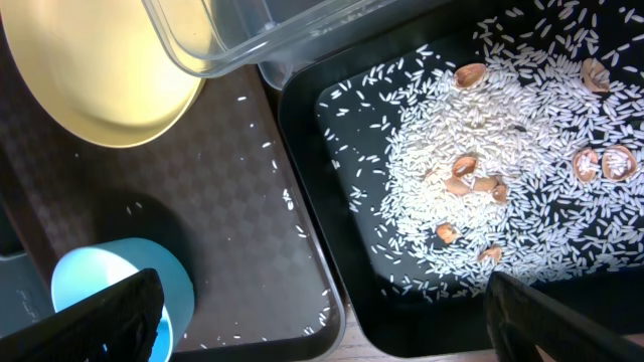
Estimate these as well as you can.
Tell me if the point at <544, 38> is farther away than the point at <243, 167>. Write 1 for yes and 0 for no. 0
Estimate the camera's range to the point at <120, 141>. Use a full sentence. Along the camera's viewing axis, the point at <120, 141> is 26 centimetres out.
what is distance of the point at <259, 91> to the camera
Use a full sentence. The depth of the point at <259, 91> is 23 centimetres.
I want to know how far the point at <403, 117> is from the camera. Use a full sentence. The camera's distance to the point at <403, 117> comes out to 21 centimetres.
how far between the point at <120, 141> and the point at <81, 318>
Use a full sentence. Taking depth into account, the point at <120, 141> and the point at <81, 318> are 23 centimetres apart.
Distance from the point at <243, 167> to the point at <576, 328>? Use a full sentence. The segment joining the point at <576, 328> and the point at <243, 167> has a length of 21 centimetres.
Need depth of the point at <81, 318> from the camera. Use a full sentence. Along the camera's viewing axis, the point at <81, 318> is 7 centimetres out.
